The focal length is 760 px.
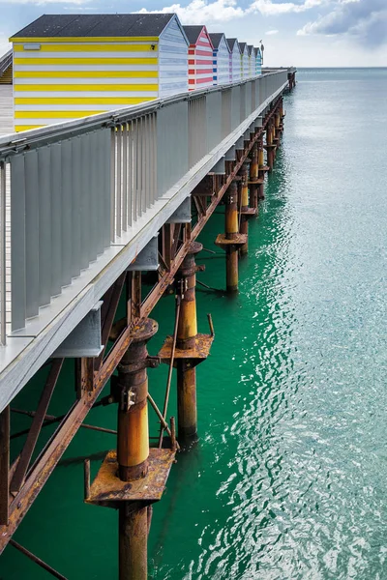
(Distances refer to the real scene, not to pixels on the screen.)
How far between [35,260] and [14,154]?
0.56 metres

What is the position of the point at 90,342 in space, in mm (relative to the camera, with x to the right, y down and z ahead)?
(-629, 322, 4645)

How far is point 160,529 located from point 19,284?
19.1 feet

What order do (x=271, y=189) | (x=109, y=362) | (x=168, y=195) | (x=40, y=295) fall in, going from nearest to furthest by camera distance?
(x=40, y=295) → (x=109, y=362) → (x=168, y=195) → (x=271, y=189)

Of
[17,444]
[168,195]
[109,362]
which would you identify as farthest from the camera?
[17,444]

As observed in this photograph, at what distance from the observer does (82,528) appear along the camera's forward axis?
852 centimetres

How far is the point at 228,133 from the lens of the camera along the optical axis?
1374 cm

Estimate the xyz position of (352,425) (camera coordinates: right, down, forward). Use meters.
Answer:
(2.33, 1.99, 11.12)

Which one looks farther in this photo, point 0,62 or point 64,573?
point 0,62

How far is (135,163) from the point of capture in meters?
6.08

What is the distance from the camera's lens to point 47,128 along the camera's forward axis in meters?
3.65

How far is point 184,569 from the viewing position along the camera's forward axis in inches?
310

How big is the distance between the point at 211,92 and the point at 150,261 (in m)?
5.03

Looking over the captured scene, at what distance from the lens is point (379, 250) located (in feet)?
72.1

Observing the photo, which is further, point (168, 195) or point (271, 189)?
point (271, 189)

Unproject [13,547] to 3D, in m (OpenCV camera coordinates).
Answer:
(-1.92, 2.74, 8.09)

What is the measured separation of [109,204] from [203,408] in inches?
280

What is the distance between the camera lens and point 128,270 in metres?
6.38

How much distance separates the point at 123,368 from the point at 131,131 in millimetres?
2217

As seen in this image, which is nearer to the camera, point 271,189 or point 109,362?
point 109,362

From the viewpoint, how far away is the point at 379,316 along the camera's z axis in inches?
639

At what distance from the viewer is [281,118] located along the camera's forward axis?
52.7 meters

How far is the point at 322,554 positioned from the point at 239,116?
33.4ft
